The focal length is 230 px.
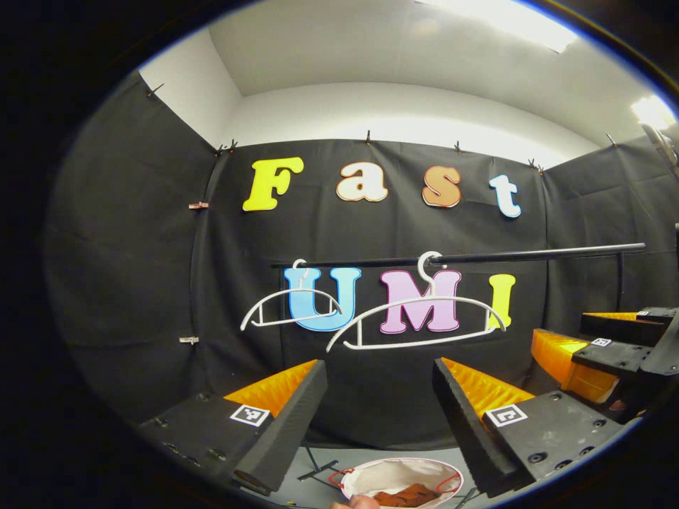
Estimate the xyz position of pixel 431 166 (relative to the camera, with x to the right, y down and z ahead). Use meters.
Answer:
(0.444, -0.514, 0.995)

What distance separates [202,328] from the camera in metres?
0.930

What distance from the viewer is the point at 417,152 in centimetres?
102.8

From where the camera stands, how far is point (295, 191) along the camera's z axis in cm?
103.9

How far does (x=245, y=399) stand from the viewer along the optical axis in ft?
0.285

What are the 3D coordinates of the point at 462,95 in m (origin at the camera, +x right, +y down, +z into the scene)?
(0.919, -1.530, 1.201)

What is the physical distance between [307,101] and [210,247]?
1.249 meters

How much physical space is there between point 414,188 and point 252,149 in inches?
37.16

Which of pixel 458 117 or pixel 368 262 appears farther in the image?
pixel 458 117

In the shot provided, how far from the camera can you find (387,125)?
113.1 cm

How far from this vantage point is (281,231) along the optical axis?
100.9 cm

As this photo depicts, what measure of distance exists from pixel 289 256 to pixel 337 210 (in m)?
0.317

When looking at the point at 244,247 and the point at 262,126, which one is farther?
the point at 262,126

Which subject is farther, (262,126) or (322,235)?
(262,126)

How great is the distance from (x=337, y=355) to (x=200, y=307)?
717 millimetres

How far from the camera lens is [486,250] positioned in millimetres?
851

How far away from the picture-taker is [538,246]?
2.504 ft

